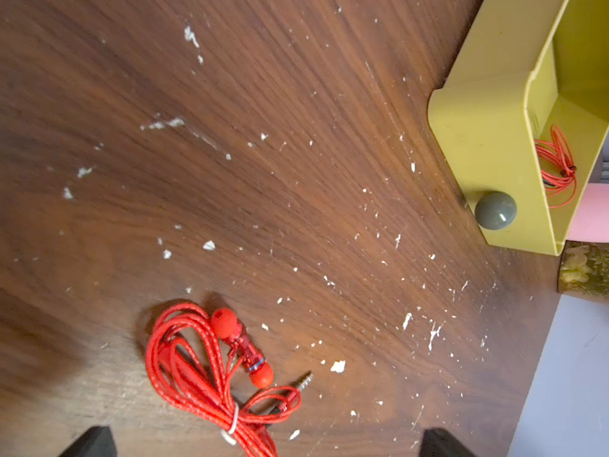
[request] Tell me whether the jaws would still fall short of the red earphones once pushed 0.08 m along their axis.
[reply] no
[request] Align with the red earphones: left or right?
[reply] left
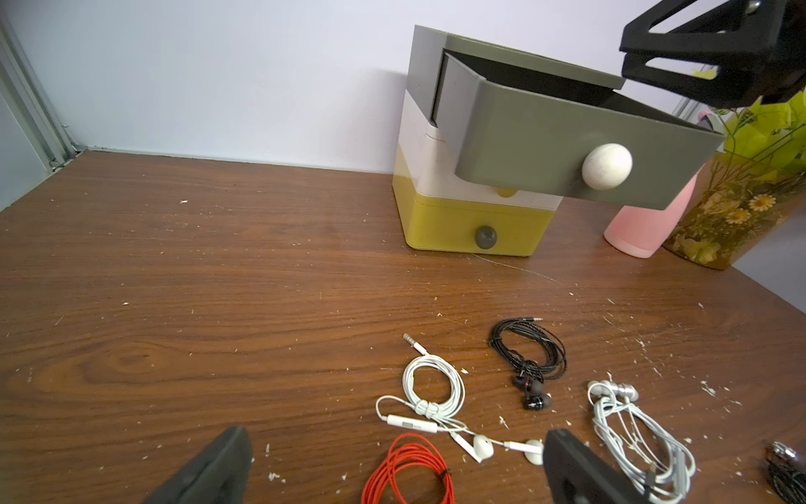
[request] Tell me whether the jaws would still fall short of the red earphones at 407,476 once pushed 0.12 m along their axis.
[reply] no
